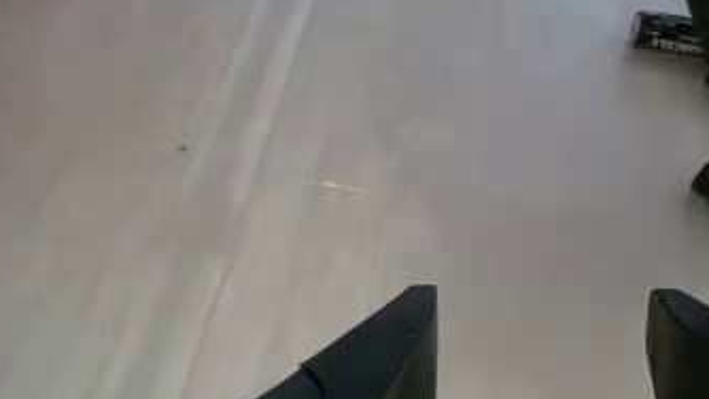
### If I'm looking through this camera, how far away is point (147, 240)? Answer in centimeters. Roughly is fine. Answer in JSON.
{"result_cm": 20}

### What is the depth value of point (535, 179)? Answer in centimeters. Roughly is fine. Answer in JSON.
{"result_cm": 21}

### Can you tell how far point (321, 79) is from the camera? Answer in centimeters. Roughly is fine. Answer in JSON.
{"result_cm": 23}

